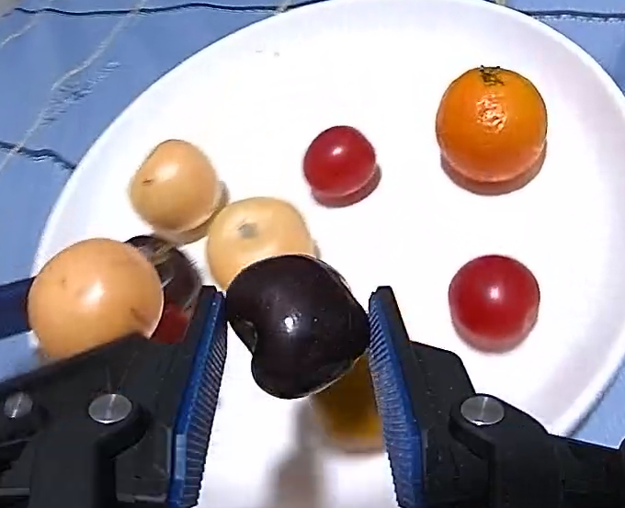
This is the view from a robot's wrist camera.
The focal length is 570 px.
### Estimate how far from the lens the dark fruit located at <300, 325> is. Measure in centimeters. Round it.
Estimated at 12 cm.

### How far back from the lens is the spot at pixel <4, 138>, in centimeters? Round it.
38 cm.

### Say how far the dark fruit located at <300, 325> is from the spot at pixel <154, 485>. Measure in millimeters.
That's roughly 52 mm.

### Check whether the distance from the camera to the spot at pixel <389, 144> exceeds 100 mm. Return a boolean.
True

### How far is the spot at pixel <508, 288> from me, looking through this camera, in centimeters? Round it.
17 cm from the camera.

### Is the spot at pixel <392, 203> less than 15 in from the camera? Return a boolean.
True

